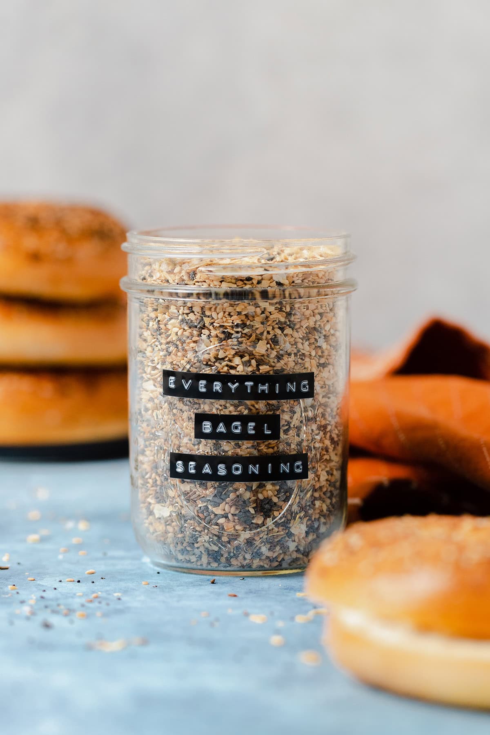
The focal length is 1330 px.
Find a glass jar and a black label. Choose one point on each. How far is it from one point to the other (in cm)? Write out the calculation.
Glass jar: at (237, 396), depth ≈ 46.0 cm
Black label: at (238, 386), depth ≈ 46.0 cm
Difference in the image plane ≈ 0.4 cm
Depth difference = 46.0 − 46.0 = 0.0 cm
Straight-line distance = √(difference in the image plane² + depth difference²) = √(0.4² + 0.0²) = 0.4 cm
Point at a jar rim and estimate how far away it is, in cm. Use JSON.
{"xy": [233, 237], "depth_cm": 52.6}
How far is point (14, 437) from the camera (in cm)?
64.8
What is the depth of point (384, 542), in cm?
40.3
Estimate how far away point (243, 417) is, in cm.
46.0
